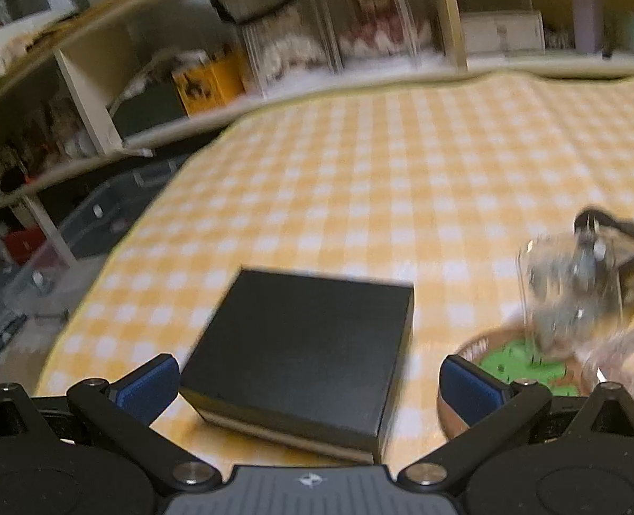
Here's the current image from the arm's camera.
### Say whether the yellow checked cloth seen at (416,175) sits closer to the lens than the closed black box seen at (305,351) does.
no

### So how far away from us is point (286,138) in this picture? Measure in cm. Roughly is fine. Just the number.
50

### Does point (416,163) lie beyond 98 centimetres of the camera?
no

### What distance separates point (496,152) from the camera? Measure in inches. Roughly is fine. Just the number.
15

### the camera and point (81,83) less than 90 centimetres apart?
yes

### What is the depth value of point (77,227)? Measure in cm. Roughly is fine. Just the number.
66

